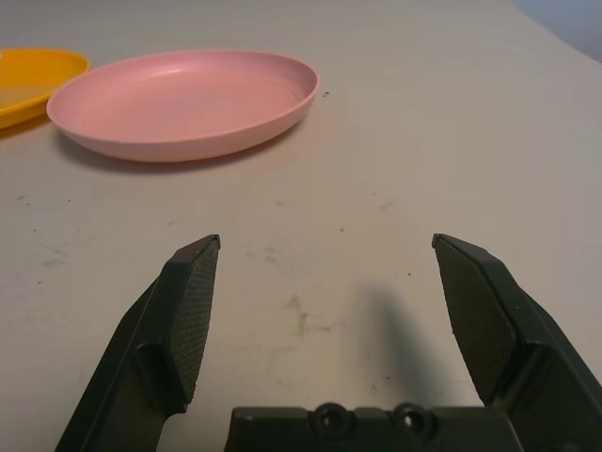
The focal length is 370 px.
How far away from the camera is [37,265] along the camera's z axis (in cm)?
16.6

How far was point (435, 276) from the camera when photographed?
0.164 meters

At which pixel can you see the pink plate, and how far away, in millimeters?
(183, 103), 295 millimeters

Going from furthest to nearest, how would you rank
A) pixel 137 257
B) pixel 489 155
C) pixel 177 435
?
1. pixel 489 155
2. pixel 137 257
3. pixel 177 435

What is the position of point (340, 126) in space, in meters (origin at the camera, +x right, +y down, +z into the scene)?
(0.032, -0.072, 0.270)

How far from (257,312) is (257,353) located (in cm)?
1.9

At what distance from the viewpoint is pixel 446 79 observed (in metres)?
0.329

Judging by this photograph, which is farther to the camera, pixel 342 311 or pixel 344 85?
pixel 344 85

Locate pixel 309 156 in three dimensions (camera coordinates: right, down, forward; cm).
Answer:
(0.9, -4.4, 24.1)

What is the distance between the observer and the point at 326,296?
0.155m

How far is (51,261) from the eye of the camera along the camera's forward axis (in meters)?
0.168

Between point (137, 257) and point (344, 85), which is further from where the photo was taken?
point (344, 85)

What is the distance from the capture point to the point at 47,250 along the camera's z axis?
174 millimetres

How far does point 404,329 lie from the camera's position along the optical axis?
0.144 m

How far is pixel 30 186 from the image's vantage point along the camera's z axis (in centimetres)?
21.3

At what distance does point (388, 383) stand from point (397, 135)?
18.2 centimetres

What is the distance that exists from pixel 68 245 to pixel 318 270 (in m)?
0.120

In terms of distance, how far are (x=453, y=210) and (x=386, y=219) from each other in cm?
3.9
